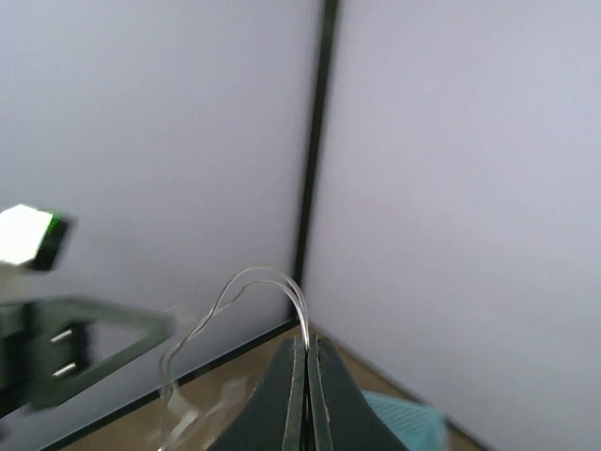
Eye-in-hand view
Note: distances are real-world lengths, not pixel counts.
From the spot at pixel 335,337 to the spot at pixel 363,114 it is 57.0 cm.
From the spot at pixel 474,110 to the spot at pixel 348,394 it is 67.6 cm.
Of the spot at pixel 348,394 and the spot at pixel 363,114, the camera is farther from the spot at pixel 363,114.
